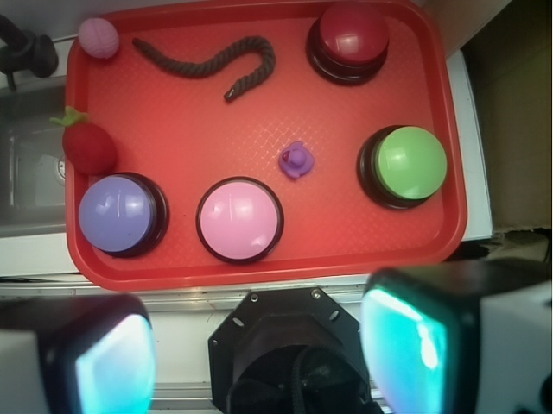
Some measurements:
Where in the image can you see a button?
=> [408, 164]
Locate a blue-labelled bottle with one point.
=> Not in view
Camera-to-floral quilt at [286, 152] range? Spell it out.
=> Floral quilt not visible
